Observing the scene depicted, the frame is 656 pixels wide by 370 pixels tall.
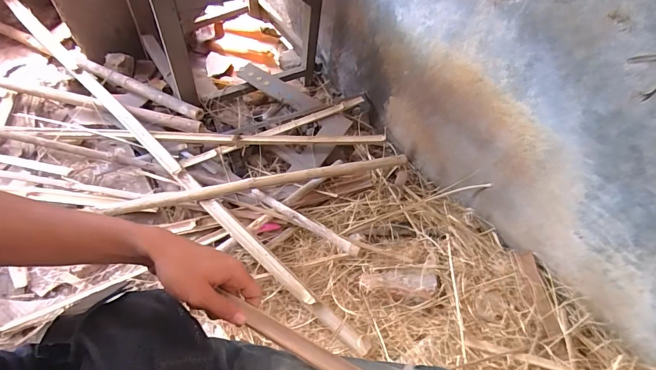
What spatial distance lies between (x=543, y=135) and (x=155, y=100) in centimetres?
99.0

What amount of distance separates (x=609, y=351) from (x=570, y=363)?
89mm

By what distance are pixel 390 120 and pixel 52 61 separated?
44.12 inches

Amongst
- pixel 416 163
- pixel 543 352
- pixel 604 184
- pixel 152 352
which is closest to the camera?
pixel 152 352

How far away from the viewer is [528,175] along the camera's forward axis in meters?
0.785

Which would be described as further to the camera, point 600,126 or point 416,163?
point 416,163

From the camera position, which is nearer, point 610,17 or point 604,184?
point 610,17

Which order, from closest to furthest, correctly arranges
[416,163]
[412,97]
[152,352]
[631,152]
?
[152,352] → [631,152] → [412,97] → [416,163]

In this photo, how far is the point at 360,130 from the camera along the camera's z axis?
1163 millimetres

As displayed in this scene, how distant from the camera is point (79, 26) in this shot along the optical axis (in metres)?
1.172

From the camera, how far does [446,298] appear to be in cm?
81.8

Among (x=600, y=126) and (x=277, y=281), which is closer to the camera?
(x=600, y=126)

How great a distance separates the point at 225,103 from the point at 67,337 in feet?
2.855

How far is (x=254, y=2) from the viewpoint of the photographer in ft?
4.387

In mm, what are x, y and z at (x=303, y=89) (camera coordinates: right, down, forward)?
(-84, -322, 1250)

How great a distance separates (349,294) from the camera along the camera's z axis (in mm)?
852

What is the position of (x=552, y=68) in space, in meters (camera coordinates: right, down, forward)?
(0.387, -0.201, 0.637)

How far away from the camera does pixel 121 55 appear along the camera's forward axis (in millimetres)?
1201

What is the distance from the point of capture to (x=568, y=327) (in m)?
0.779

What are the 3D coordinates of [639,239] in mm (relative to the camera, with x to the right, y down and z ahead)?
(544, 95, 647)

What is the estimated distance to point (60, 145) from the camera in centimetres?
94.6

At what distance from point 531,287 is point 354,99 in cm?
67.7

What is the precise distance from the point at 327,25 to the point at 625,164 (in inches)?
33.68
